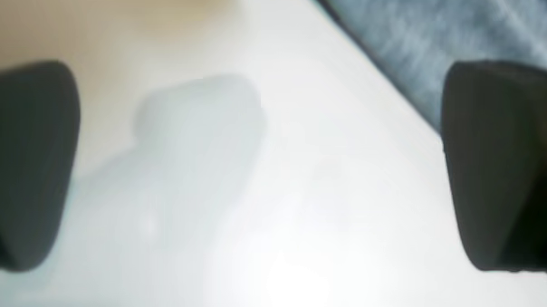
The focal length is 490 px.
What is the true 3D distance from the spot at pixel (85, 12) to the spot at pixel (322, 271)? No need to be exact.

0.12 metres

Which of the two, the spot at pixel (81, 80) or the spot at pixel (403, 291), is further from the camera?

the spot at pixel (403, 291)

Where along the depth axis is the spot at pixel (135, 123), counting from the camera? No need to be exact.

0.15 metres

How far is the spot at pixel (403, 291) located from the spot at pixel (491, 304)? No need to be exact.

0.05 metres

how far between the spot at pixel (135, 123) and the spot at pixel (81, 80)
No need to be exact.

0.02 metres

